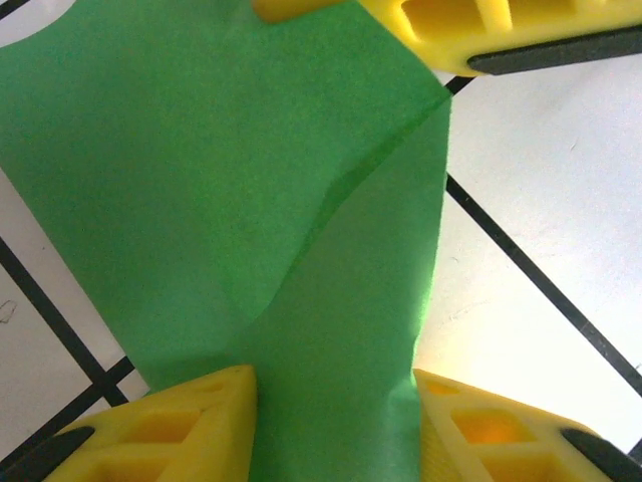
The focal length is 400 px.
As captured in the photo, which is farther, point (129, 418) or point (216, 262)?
point (216, 262)

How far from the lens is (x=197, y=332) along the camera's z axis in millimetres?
97

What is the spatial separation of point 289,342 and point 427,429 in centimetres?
3.6

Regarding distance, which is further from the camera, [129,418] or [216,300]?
[216,300]

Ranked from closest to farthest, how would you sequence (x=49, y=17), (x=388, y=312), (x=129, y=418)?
(x=129, y=418) < (x=388, y=312) < (x=49, y=17)

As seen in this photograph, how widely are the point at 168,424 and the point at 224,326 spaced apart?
0.028 m

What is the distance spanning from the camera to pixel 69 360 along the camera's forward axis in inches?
3.82

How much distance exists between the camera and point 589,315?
4.05 inches

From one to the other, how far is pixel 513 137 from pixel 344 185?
0.058 metres

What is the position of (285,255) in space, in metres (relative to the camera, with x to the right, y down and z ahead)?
(-0.008, 0.003, 0.094)

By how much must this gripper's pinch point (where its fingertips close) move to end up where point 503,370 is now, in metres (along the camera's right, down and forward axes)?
(0.045, -0.002, 0.006)

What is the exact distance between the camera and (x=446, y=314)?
10.2 centimetres

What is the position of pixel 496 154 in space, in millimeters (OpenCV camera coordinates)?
(49, -25, 109)

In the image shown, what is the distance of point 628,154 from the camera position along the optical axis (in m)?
0.111

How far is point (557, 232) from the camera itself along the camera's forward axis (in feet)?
0.349

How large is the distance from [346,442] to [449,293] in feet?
0.145

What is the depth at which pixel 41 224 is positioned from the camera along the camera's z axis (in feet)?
0.335

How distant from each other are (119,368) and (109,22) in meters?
0.089

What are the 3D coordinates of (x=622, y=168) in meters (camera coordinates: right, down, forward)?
(0.085, -0.021, 0.110)

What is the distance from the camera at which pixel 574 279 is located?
104mm

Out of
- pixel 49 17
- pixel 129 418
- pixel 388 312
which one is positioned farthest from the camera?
pixel 49 17

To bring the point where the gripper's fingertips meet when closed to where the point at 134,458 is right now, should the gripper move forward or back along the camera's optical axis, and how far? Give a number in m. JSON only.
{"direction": "back", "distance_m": 0.035}

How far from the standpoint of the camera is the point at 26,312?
99 mm

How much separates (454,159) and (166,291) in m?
0.084

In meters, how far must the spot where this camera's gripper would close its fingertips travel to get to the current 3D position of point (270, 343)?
0.017

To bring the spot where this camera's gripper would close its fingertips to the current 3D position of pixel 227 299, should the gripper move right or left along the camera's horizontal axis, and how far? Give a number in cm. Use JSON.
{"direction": "left", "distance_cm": 2.4}

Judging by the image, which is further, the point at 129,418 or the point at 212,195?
the point at 212,195
